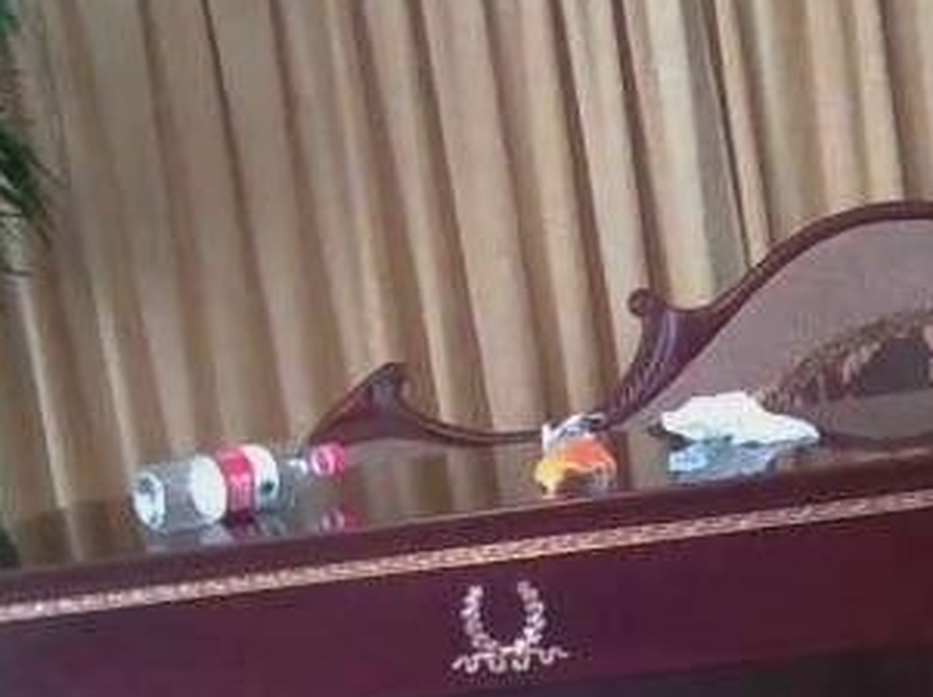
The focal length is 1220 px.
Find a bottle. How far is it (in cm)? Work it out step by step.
Position in the image: (230, 484)
Edges: (134, 507), (312, 465)
Apparent size = √((312 − 134)² + (507 − 465)²) = 183 px
Real size ≈ 16.6 cm
Depth = focal length × real size ÷ apparent size = 1220 × 16.6 ÷ 183 = 110.7 cm
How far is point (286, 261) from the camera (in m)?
3.121
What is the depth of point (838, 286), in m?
2.467
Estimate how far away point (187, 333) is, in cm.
315.6
